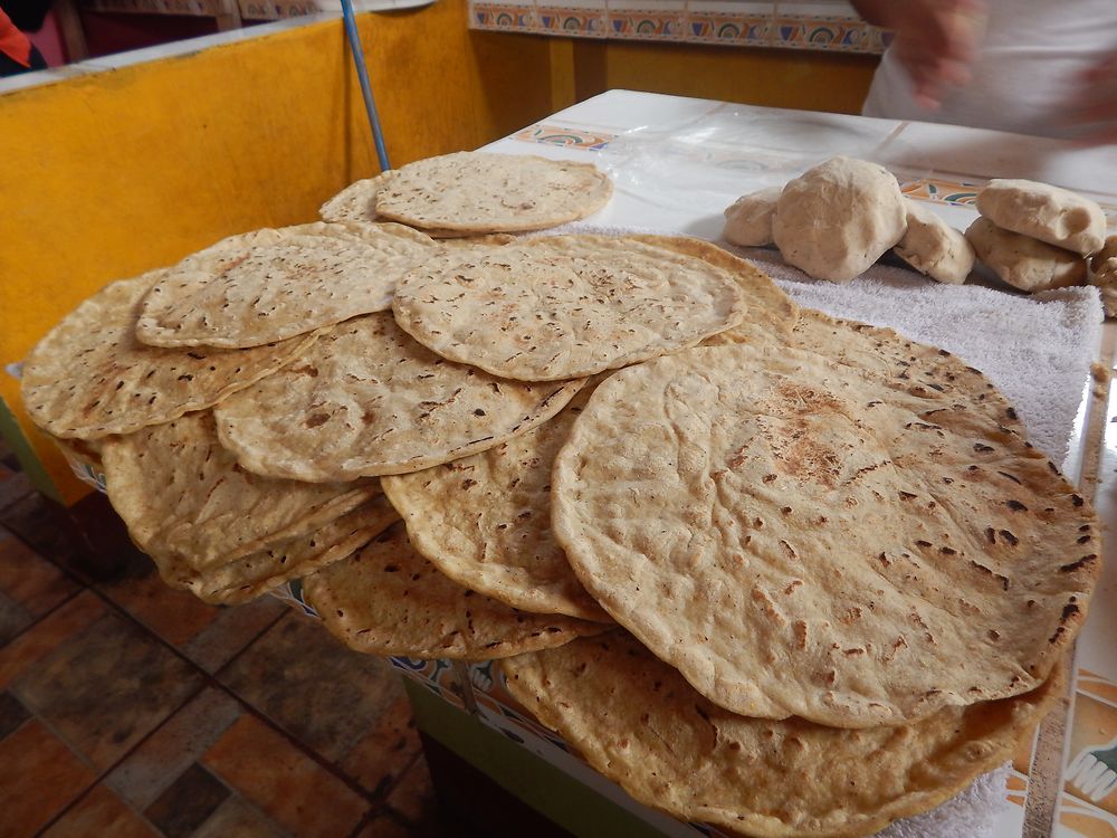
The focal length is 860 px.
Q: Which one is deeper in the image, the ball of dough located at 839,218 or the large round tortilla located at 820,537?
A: The ball of dough.
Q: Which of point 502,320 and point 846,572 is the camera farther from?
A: Point 502,320.
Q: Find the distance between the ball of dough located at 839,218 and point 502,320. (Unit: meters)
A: Approximately 0.296 meters.
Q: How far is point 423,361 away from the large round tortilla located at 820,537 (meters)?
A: Approximately 0.278 meters.
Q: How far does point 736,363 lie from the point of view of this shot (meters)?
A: Approximately 0.560 meters.
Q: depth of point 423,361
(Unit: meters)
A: Approximately 0.575 meters.
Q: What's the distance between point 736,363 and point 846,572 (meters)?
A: Approximately 0.169 meters.
